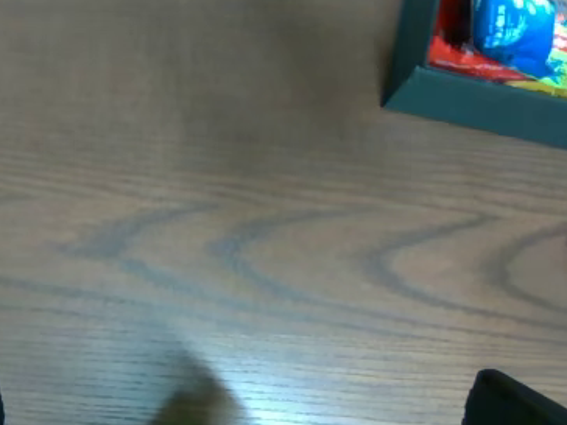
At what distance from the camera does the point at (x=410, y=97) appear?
about 0.381 m
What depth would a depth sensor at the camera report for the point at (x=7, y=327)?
about 0.359 m
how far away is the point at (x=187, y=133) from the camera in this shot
about 0.393 m
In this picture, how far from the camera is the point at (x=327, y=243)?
about 0.393 m
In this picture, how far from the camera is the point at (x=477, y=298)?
about 0.400 m
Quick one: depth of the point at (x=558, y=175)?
about 0.420 m
